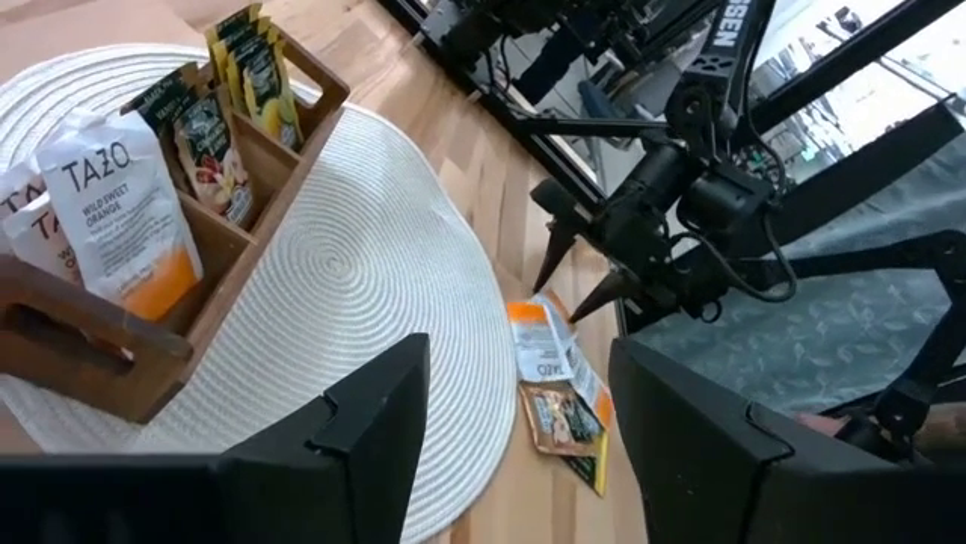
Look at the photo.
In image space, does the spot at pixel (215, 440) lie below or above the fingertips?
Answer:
below
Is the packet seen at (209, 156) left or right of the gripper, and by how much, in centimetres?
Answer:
left by 15.2 centimetres
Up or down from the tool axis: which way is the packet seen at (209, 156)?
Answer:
up
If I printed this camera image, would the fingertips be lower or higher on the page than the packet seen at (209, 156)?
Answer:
lower
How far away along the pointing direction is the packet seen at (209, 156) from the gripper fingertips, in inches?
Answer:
about 6.1 inches
